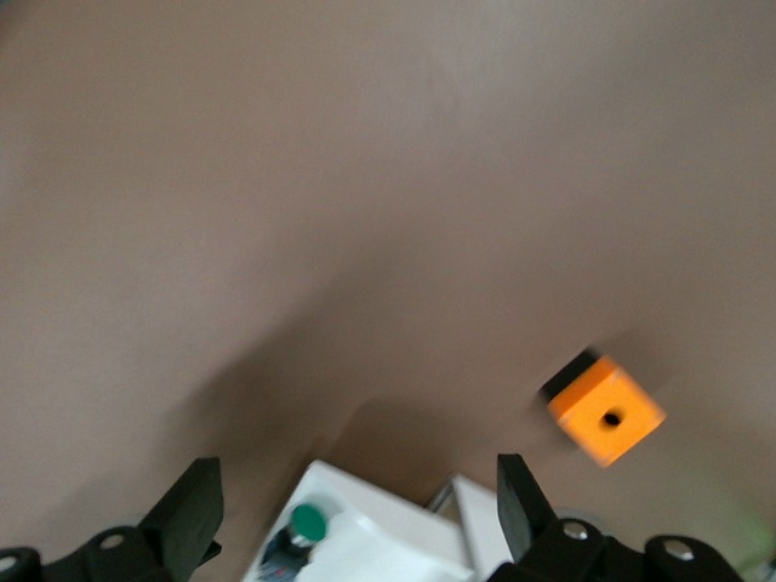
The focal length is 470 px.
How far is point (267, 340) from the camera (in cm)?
49.5
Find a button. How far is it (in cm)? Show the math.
Position in the image: (308, 524)
Edge pixels: (290, 524), (326, 524)
Size in the image = 326 - 290 = 36 px
Actual size ≈ 3.7 cm
Distance from the camera = focal length * actual size / size in the image = 470 * 3.7 / 36 = 48.3 cm
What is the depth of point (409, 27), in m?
0.42
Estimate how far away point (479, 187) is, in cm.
45.5
